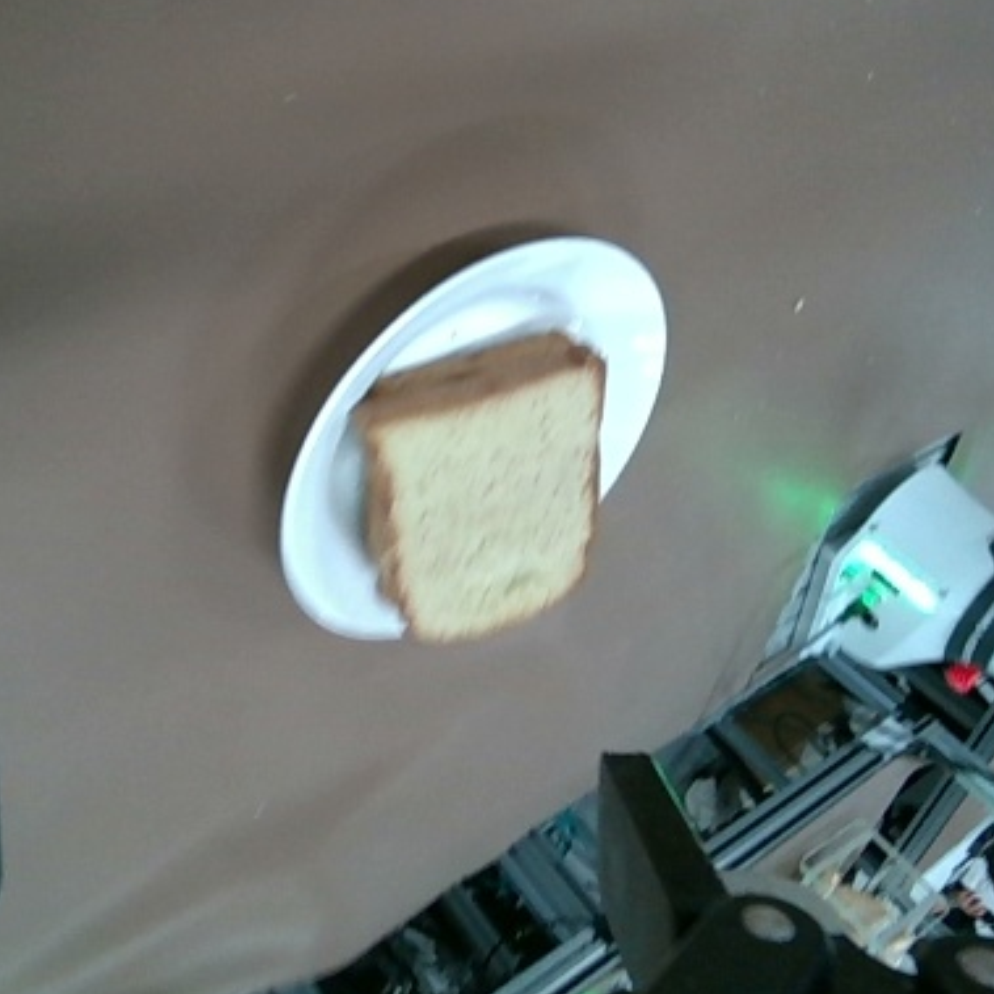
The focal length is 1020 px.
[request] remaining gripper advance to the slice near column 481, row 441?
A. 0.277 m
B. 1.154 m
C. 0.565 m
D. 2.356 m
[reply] A
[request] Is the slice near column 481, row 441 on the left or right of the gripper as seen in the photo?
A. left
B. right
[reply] B
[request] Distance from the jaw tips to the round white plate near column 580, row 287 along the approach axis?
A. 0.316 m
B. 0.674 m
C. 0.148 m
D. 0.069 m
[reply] A
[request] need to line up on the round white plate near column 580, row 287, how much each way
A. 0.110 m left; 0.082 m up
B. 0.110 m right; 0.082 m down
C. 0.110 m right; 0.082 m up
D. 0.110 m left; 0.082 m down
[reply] C
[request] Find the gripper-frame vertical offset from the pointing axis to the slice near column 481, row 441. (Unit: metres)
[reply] 0.015 m up
